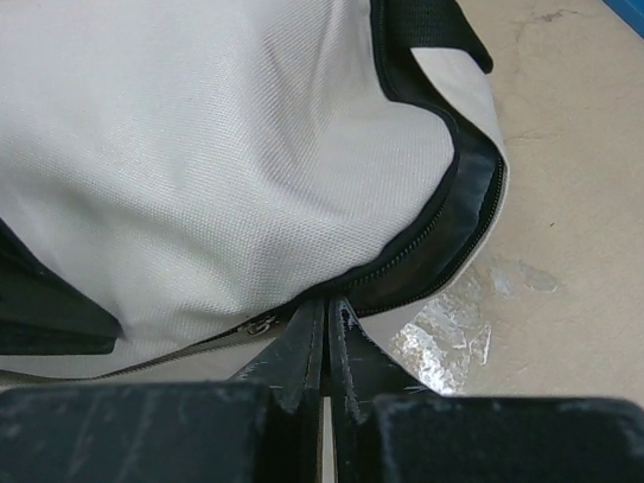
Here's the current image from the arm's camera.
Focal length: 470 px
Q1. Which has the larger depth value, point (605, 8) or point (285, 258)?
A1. point (605, 8)

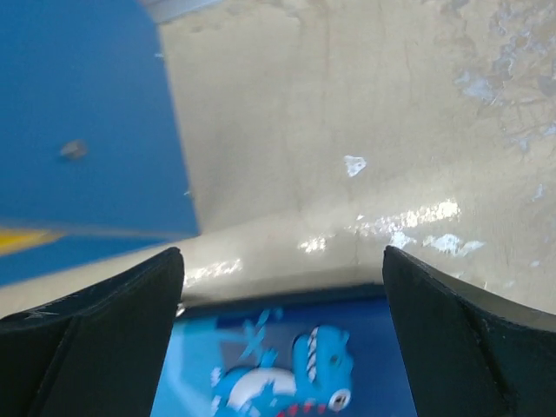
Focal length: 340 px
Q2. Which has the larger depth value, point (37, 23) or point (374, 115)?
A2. point (374, 115)

